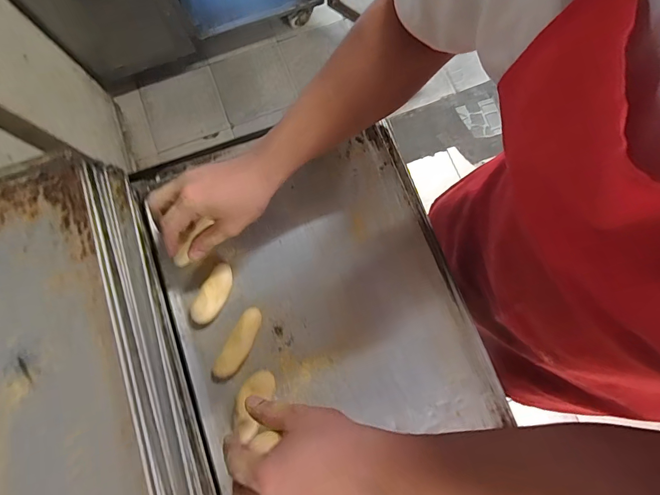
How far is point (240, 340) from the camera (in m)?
0.453
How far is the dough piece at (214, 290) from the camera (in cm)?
47.7
